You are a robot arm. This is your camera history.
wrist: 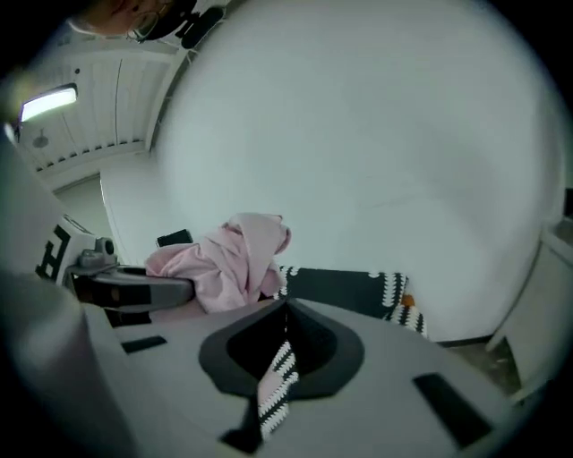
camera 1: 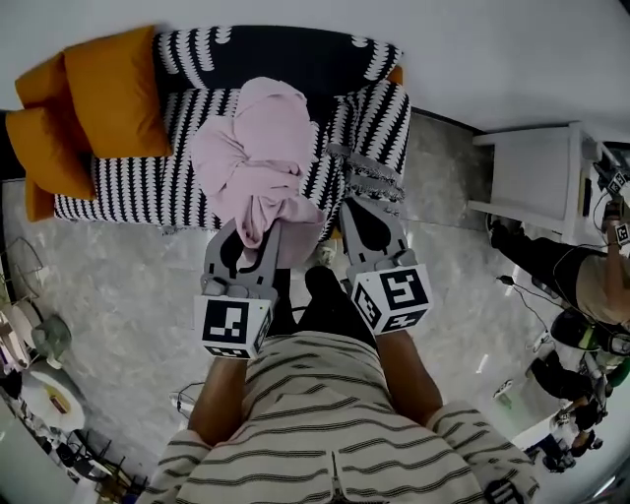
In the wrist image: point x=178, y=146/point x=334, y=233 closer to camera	point x=334, y=233
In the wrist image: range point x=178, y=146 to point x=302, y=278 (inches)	70
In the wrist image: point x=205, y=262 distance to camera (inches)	6
